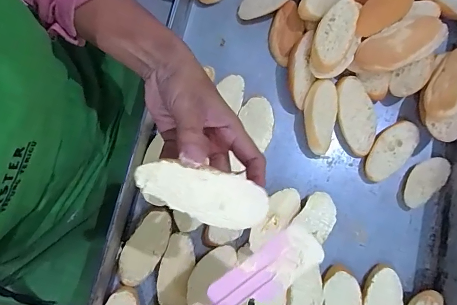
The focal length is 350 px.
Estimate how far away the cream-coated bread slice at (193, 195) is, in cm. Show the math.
Opposite edges: (134, 181), (268, 209)
Actual size ≈ 9.7 cm
Apparent size = √((268 − 134)² + (209 − 181)²) = 137 px
Depth = focal length × actual size ÷ apparent size = 350 × 9.7 ÷ 137 = 24.8 cm
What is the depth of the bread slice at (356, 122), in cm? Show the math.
Opposite edges: (356, 77), (357, 157)
Actual size ≈ 9.7 cm
Apparent size = √((357 − 356)² + (157 − 77)²) = 80 px
Depth = focal length × actual size ÷ apparent size = 350 × 9.7 ÷ 80 = 42.4 cm
